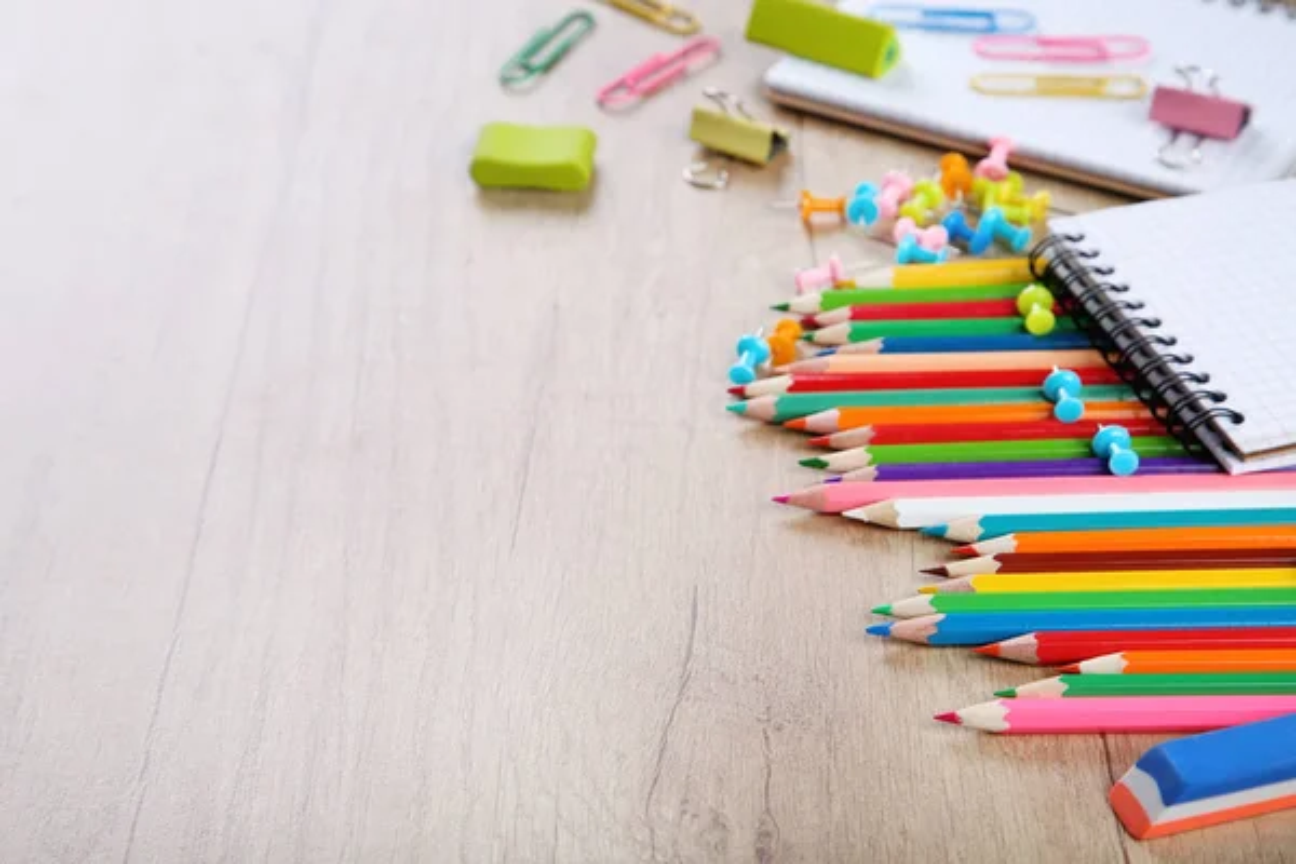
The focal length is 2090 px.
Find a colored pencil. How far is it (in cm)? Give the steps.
Location: (903, 398)
Opposite edges: (726, 407), (1132, 394)
Size in the image = √((1132 − 726)² + (407 − 394)²) = 406 px
True size ≈ 10.8 cm
Distance = focal length × true size ÷ size in the image = 2090 × 10.8 ÷ 406 = 55.6 cm
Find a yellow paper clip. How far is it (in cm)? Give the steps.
Location: (1063, 87)
Opposite edges: (968, 83), (1145, 87)
Size in the image = √((1145 − 968)² + (87 − 83)²) = 177 px
True size ≈ 5.5 cm
Distance = focal length × true size ÷ size in the image = 2090 × 5.5 ÷ 177 = 64.9 cm
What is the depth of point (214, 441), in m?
0.563
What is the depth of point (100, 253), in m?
0.615
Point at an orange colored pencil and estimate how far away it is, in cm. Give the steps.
Location: (957, 415)
Opposite edges: (785, 424), (1143, 407)
Size in the image = √((1143 − 785)² + (424 − 407)²) = 358 px
True size ≈ 9.5 cm
Distance = focal length × true size ÷ size in the image = 2090 × 9.5 ÷ 358 = 55.5 cm
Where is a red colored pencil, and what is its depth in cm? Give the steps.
Location: (908, 381)
Opposite edges: (731, 389), (1119, 376)
Size in the image = √((1119 − 731)² + (389 − 376)²) = 388 px
True size ≈ 10.5 cm
Distance = focal length × true size ÷ size in the image = 2090 × 10.5 ÷ 388 = 56.6 cm
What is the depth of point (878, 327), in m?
0.574
